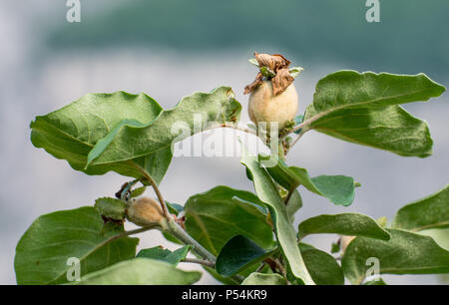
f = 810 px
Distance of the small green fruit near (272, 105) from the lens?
37 centimetres.
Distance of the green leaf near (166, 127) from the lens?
34 centimetres.
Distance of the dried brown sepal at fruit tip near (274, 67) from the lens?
37 centimetres.
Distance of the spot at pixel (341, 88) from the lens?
36 centimetres.
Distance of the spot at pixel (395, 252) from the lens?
38 centimetres.
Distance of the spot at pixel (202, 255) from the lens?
38 centimetres.
